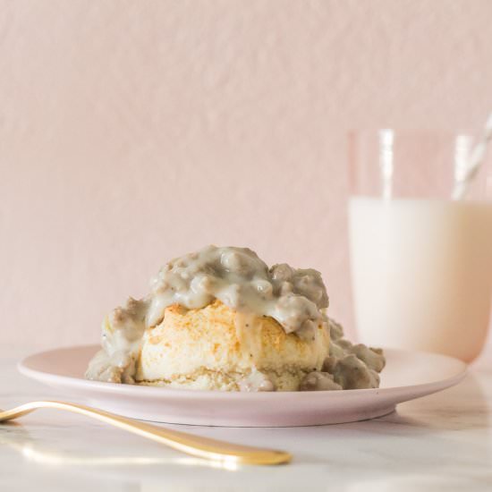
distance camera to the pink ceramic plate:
25.4 inches
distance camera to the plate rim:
25.0 inches
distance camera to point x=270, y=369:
27.6 inches
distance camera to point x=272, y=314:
27.4 inches
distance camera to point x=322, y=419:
27.1 inches
